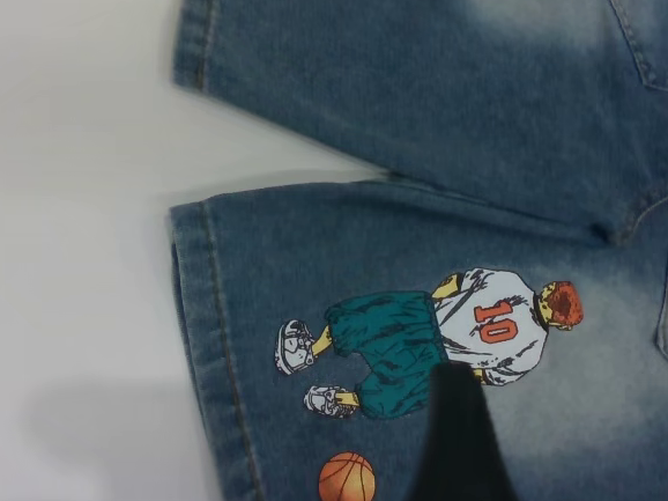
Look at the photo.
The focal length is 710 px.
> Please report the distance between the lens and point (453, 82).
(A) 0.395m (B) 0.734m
(A)
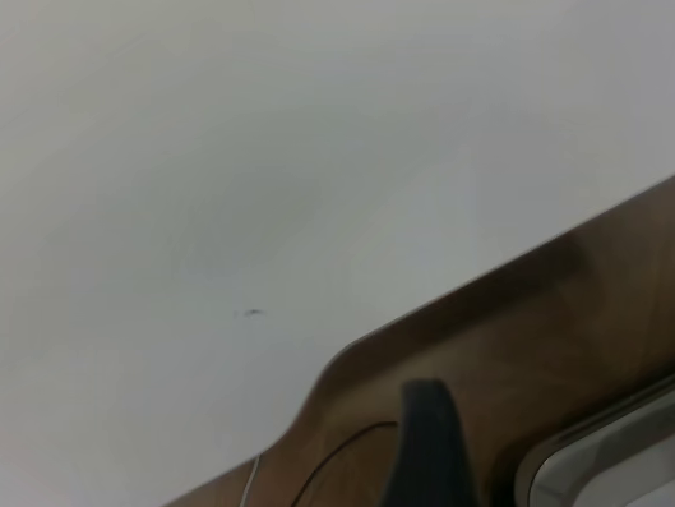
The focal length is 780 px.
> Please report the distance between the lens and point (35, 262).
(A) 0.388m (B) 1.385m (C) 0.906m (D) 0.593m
(A)
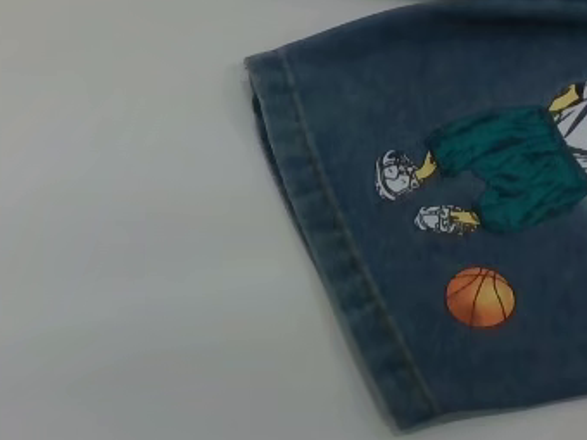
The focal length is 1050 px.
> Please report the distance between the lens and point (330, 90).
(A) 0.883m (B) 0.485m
(B)
